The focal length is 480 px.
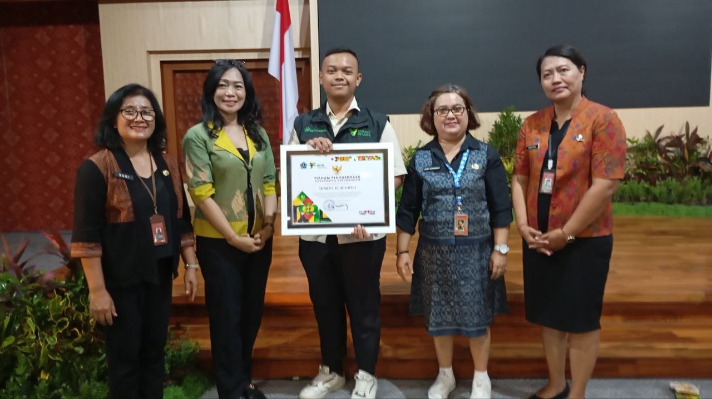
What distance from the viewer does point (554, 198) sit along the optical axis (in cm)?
188

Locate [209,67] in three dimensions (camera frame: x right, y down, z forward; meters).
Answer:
(-1.59, -1.43, 5.16)

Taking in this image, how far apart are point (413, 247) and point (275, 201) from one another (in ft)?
6.31

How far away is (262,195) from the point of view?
198 centimetres

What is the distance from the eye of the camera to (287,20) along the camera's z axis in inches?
188

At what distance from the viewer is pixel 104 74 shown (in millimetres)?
5070

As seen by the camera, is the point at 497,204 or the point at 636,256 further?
the point at 636,256

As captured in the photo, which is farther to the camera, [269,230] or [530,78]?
[530,78]

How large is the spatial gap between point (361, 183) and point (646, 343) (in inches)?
68.2

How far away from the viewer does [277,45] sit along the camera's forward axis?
4.73 meters

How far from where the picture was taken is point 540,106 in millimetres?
5277

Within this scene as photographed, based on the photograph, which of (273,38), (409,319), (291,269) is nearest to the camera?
(409,319)

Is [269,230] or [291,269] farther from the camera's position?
[291,269]

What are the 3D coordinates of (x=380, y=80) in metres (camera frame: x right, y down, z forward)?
(0.26, -1.29, 5.16)

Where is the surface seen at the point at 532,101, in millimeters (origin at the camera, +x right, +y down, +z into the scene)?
(1940, -1079, 5238)

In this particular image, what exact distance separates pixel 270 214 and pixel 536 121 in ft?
3.82

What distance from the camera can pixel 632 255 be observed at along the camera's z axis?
3426 millimetres

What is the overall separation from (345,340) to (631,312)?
5.31ft

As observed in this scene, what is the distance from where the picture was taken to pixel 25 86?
16.8 ft

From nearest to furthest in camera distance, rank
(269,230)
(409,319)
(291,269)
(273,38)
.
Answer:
(269,230)
(409,319)
(291,269)
(273,38)

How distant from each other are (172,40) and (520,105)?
3839 millimetres

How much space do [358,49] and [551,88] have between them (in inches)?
139

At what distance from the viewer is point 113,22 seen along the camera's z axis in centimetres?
504
